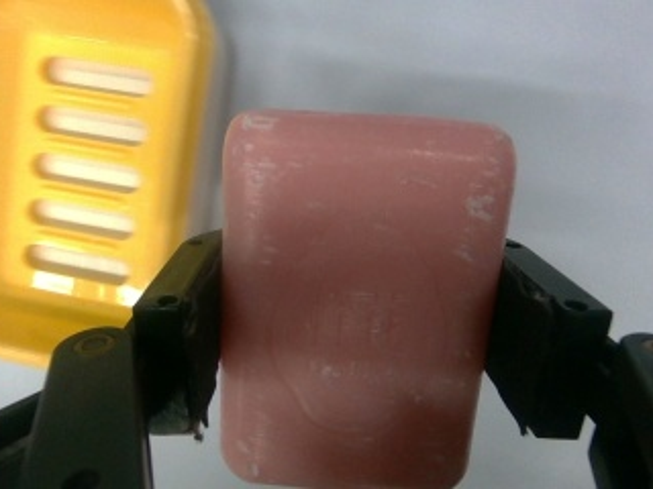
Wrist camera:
The estimated depth of pixel [319, 261] from the camera is 6.6 cm.
Of pixel [543, 367] and pixel [607, 257], the one sitting further away is pixel [607, 257].
The nearer to the camera, of pixel [615, 231] and pixel [378, 206], is pixel [378, 206].
Pixel [645, 253] is at a depth of 16.0 cm.
Pixel [319, 261] and pixel [378, 206] are 1.2 cm apart.
The distance between the lens and pixel [554, 37] is 15.3 cm.
